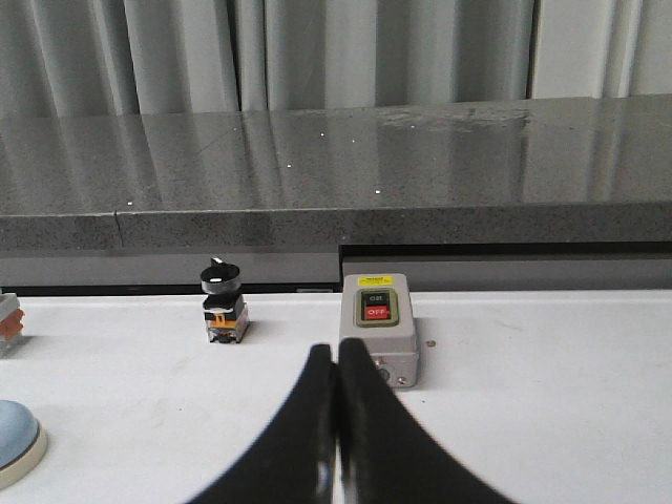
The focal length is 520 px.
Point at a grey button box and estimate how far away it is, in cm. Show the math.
Location: (378, 328)
Edge pixels: (339, 331), (416, 331)
Span in the image = 416 - 339 = 77 px
Real span ~ 5.7 cm
Depth = focal length * real span / span in the image = 520 * 5.7 / 77 = 38.5 cm
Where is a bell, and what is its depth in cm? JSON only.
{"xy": [16, 441], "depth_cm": 33.6}
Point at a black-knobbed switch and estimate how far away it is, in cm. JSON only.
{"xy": [222, 302], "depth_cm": 44.8}
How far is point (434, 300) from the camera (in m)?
0.514
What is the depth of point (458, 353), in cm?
43.3
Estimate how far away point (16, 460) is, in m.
0.332
